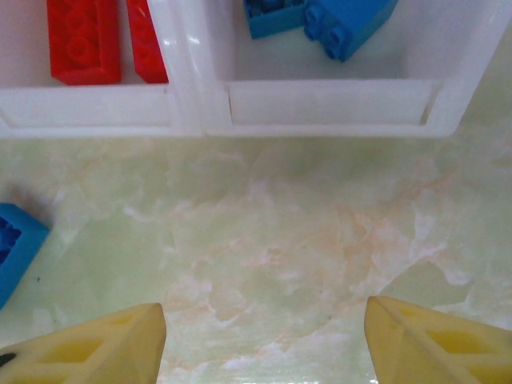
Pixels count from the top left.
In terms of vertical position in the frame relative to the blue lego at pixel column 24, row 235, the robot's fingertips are further down.
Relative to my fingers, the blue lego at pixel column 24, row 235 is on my left.
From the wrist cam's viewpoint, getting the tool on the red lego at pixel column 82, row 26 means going up.
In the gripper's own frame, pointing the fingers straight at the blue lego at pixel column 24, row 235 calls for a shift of 13.5 centimetres to the left and 2.3 centimetres down.
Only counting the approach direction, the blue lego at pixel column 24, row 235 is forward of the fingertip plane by 7.9 centimetres.
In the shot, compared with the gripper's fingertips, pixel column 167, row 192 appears higher.
